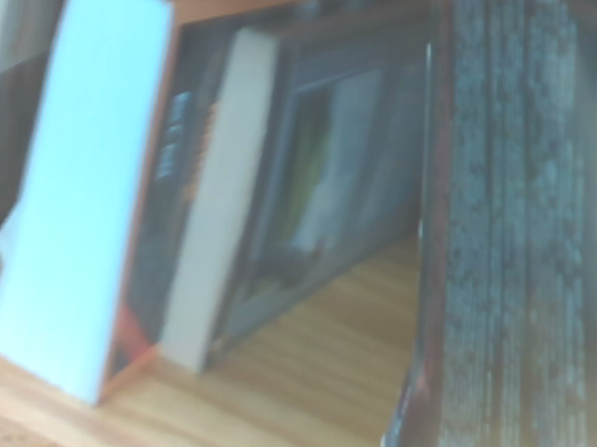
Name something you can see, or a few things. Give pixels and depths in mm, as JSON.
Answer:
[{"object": "leaning books", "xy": [132, 177], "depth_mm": 391}]

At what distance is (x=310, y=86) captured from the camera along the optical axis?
445 mm

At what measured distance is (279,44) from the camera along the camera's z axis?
41.5cm

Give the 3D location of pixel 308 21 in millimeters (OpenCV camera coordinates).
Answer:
(4, -71, 440)

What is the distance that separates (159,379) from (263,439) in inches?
1.70

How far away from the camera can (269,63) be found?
1.361 ft

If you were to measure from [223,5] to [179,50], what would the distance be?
0.027 meters

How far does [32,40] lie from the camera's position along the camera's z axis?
0.460 metres

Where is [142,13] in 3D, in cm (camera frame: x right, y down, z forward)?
(-4.7, -6.3, 37.6)

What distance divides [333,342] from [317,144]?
0.260 ft

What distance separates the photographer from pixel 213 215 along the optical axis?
1.423ft

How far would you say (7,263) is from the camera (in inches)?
16.47

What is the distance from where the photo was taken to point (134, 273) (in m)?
0.415

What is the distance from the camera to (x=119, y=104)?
15.14 inches

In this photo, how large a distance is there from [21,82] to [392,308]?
17.9cm
